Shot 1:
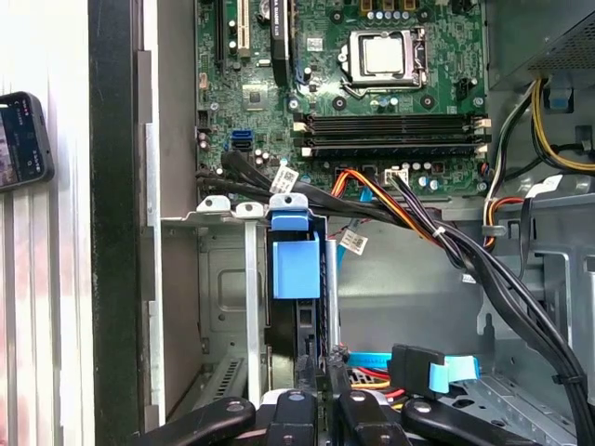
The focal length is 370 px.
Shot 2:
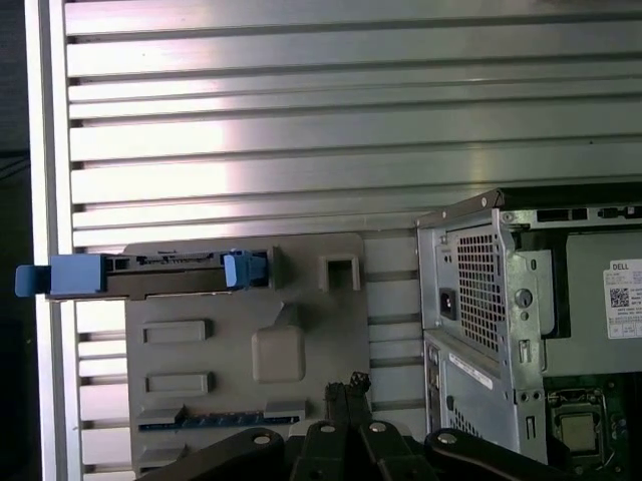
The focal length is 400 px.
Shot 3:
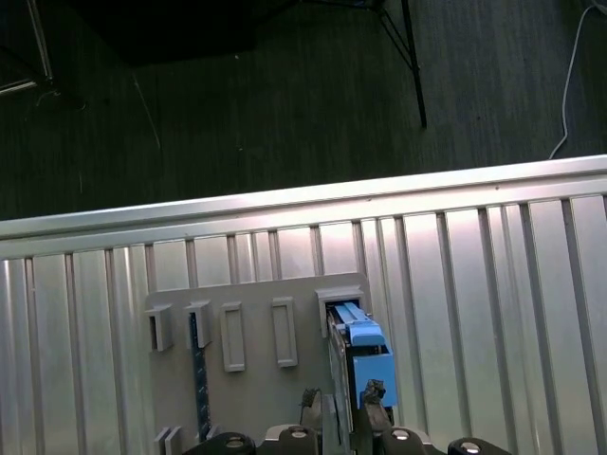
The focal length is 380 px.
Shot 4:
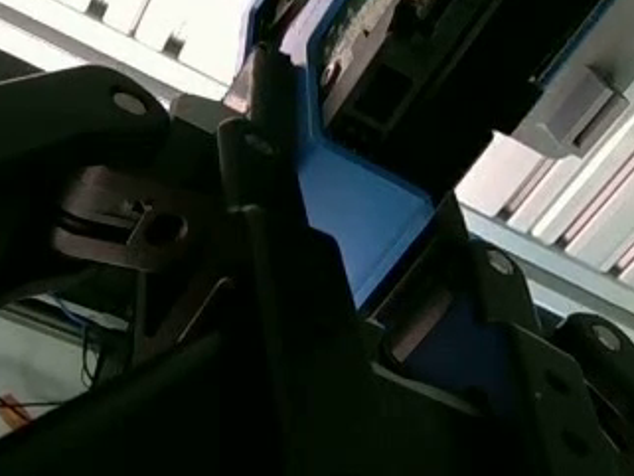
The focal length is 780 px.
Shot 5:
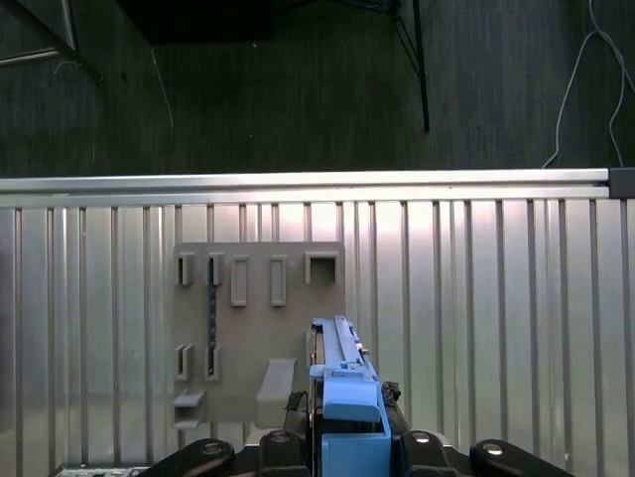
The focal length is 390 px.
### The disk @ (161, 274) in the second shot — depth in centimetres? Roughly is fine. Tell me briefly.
Estimated at 21 cm.

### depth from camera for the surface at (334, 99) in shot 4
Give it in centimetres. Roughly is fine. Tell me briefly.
13 cm from the camera.

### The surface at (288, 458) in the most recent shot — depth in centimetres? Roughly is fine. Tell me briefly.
It's roughly 10 cm from the lens.

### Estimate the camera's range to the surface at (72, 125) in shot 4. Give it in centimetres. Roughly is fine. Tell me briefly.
It's 10 cm away.

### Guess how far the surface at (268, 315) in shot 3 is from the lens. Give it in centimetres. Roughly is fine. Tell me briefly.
34 cm, roughly.

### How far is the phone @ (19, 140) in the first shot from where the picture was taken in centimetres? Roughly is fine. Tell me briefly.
31 cm, roughly.

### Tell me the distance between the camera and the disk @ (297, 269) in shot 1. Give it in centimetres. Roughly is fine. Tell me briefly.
It's 17 cm away.

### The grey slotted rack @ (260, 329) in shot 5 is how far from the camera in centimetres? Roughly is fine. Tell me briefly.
I'd estimate 47 cm.

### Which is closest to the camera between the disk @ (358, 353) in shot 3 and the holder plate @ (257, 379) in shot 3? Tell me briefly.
That would be the disk.

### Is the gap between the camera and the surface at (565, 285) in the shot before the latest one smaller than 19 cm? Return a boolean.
false

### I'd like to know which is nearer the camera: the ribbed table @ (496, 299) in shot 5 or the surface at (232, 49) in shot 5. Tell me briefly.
the ribbed table @ (496, 299) in shot 5

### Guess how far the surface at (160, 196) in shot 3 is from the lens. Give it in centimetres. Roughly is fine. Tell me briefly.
Roughly 113 cm from the viewpoint.

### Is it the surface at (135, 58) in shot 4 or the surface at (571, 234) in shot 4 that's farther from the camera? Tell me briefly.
Farther: the surface at (571, 234) in shot 4

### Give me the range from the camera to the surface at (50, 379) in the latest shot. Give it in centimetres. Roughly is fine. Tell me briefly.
Approximately 47 cm.

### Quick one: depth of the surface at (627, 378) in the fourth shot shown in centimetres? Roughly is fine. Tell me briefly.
About 12 cm from the camera.

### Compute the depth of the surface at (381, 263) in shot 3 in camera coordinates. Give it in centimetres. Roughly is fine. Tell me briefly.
Approximately 35 cm.

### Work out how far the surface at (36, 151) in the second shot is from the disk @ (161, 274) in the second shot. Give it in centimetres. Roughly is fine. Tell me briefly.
It comes to 26 cm.

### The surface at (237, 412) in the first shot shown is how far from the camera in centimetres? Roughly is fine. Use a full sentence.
The surface at (237, 412) in the first shot shown sits about 10 cm away.

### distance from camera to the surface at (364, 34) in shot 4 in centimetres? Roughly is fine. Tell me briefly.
Approximately 13 cm.

